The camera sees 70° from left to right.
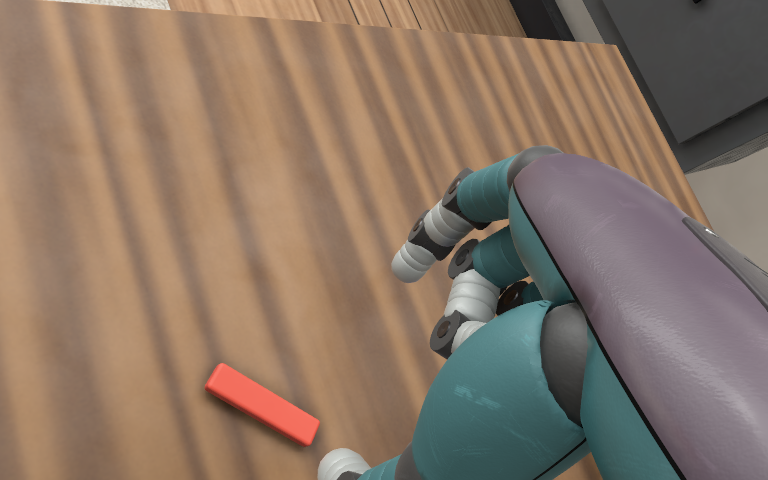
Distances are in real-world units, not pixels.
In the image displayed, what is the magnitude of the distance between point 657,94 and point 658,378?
1.34m

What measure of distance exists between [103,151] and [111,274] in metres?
0.07

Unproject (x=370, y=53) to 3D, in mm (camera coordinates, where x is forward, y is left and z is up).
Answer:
(419, 10, 142)

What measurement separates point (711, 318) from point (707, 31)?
130.3cm

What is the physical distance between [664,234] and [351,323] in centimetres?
23.9

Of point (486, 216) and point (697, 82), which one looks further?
point (697, 82)

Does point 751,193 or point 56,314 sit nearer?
point 56,314

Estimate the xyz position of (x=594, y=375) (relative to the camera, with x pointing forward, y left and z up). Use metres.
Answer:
(0.086, -0.033, -0.021)

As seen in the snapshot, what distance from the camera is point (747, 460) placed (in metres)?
0.07

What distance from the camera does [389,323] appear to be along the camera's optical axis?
335 mm

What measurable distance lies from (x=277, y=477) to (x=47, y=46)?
0.814 ft

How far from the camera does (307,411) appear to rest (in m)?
0.29

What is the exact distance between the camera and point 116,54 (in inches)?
11.95

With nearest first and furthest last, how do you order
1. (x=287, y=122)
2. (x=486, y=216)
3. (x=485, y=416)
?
(x=485, y=416) → (x=486, y=216) → (x=287, y=122)

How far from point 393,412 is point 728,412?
0.850 feet

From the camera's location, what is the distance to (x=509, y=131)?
48.0 cm

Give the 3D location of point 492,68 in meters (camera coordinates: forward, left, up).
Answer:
(0.503, -0.099, 0.157)

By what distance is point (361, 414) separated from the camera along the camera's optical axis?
30.2 cm

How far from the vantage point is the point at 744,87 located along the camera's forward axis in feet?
3.62

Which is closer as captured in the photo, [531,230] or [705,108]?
[531,230]

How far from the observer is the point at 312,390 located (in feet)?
0.96

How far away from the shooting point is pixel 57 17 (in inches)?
11.53

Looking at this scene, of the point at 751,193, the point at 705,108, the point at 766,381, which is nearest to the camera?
the point at 766,381
